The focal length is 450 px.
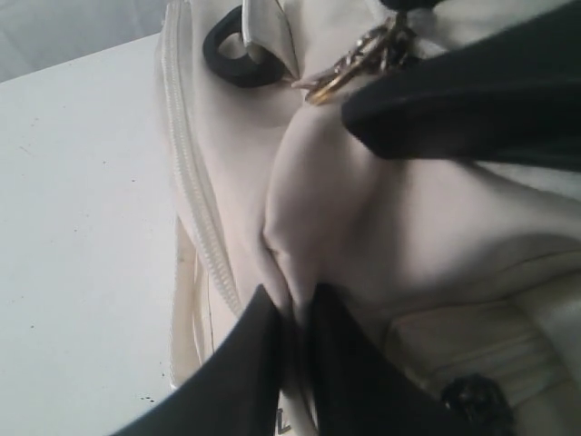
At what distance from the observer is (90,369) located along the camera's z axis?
300 millimetres

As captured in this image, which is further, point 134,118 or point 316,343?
point 134,118

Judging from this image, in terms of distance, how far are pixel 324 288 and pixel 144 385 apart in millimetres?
223

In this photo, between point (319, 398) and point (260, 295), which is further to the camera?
point (260, 295)

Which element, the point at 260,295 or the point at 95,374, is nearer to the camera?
the point at 260,295

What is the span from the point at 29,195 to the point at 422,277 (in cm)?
42.3

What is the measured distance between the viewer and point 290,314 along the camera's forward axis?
99 millimetres

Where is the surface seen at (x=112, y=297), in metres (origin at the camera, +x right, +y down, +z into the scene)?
(-0.131, 0.073, 0.332)

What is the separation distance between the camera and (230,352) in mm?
84

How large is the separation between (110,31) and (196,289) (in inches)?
18.63

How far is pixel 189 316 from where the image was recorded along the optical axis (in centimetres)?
29.0

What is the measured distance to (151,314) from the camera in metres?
0.316

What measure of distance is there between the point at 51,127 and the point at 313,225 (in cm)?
47.8

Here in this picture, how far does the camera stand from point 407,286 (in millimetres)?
106

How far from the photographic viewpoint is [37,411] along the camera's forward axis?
291 millimetres

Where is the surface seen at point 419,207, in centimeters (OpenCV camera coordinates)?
(3.0, 0.2, 10.4)

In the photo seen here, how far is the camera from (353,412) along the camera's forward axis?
0.064 metres
